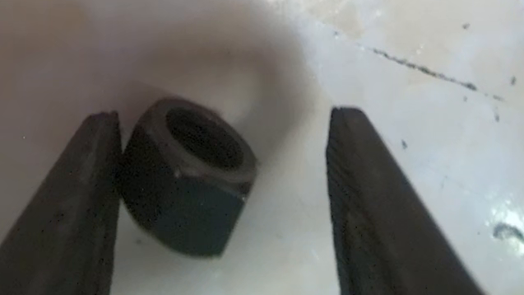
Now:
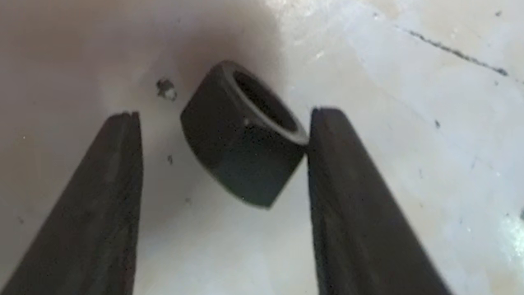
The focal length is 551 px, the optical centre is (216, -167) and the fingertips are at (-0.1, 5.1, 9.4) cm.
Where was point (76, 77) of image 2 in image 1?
[11, 119]
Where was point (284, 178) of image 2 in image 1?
[231, 222]
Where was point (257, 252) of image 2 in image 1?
[215, 289]
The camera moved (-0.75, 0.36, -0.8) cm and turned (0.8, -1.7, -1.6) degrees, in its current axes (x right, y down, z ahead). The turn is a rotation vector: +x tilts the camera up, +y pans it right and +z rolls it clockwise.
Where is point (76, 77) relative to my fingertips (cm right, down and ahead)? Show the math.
Match in image 1: (11, 119)
Lens distortion: small
Without the rotation = (11, 119) rotated by (-0.8, 1.7, 1.6) degrees = (20, 120)
Shift in x = 20 - 76 = -56 px
Pixels from centre = 20 - 216 = -196 px
Depth = (focal length * move right - pixels from centre * move ahead) / shift = (551 * (-0.75) - (-196) * (-0.8)) / (-56) = (-413.25 - 156.8) / (-56) = -570.05 / (-56) = 10.2 cm
Right of the camera ≈ -2.6 cm
Down from the camera ≈ 4.2 cm
Offset = (right, down, depth) - fingertips = (-2.6, 4.2, 10.2) - (-0.1, 5.1, 9.4) = (-2.5, -0.9, 0.8) cm
Would the fingertips close on that exact spot? maybe
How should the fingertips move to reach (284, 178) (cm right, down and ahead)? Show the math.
Match in image 1: (231, 222)
Lens distortion: small
Without the rotation = (231, 222) rotated by (-0.8, 1.7, 1.6) degrees = (237, 235)
Shift in y = 235 - 178 = 57 px
Pixels from centre = 235 - (-167) = 402 px
Depth = (focal length * move down - pixels from centre * move ahead) / shift = (551 * 0.36 - 402 * (-0.8)) / 57 = (198.36 - (-321.6)) / 57 = 519.96 / 57 = 9.1 cm
Right of the camera ≈ 1.1 cm
Down from the camera ≈ 5.3 cm
Offset = (right, down, depth) - fingertips = (1.1, 5.3, 9.1) - (-0.1, 5.1, 9.4) = (1.2, 0.2, -0.3) cm
Would the fingertips close on that exact spot? yes
